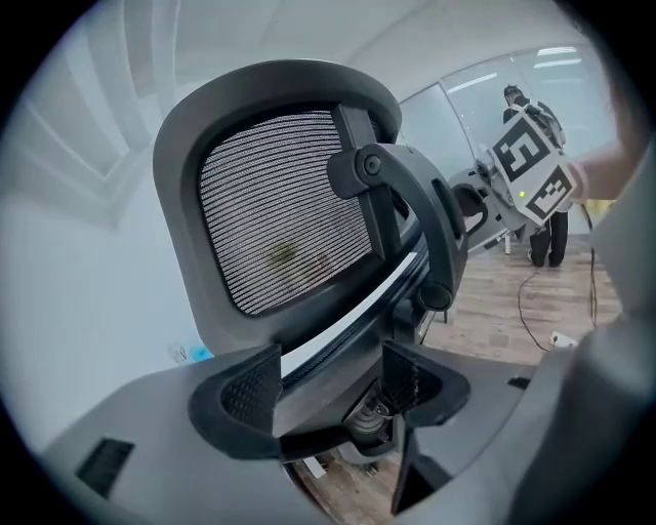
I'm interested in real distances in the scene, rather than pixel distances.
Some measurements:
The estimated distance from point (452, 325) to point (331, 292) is 1.418 metres.
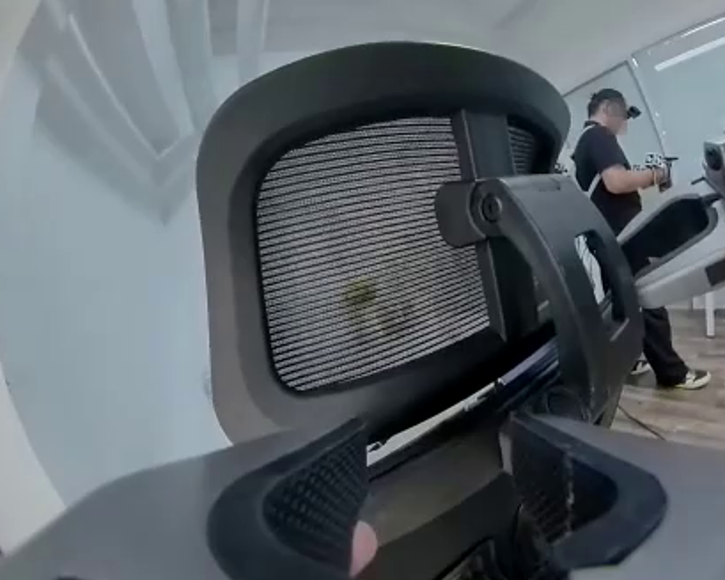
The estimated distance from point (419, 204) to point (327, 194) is 0.045 metres.
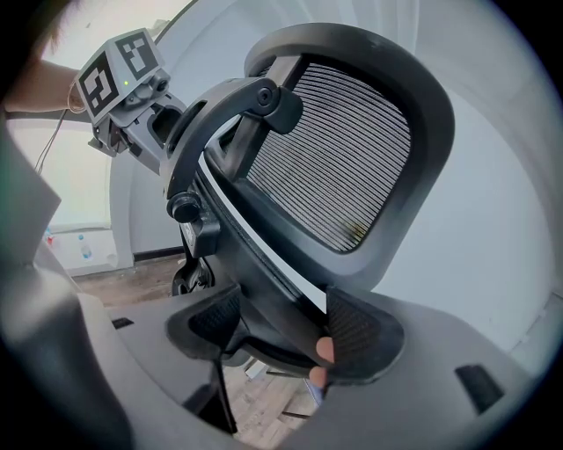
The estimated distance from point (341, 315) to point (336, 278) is 0.030 metres.
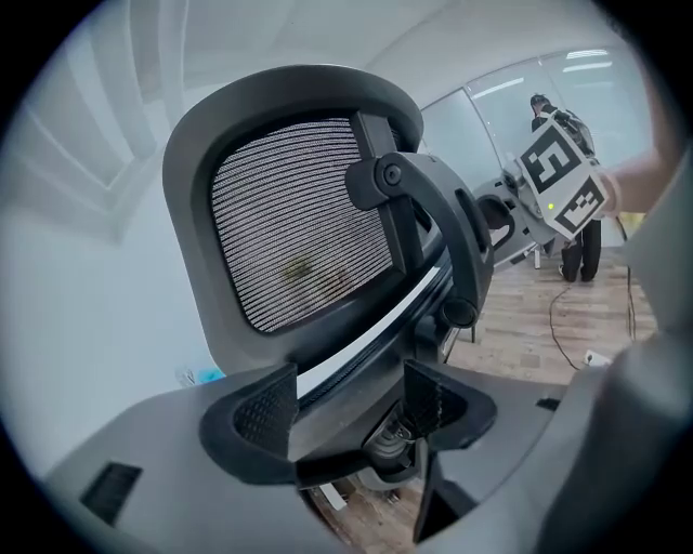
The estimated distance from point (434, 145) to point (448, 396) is 3.122 metres.
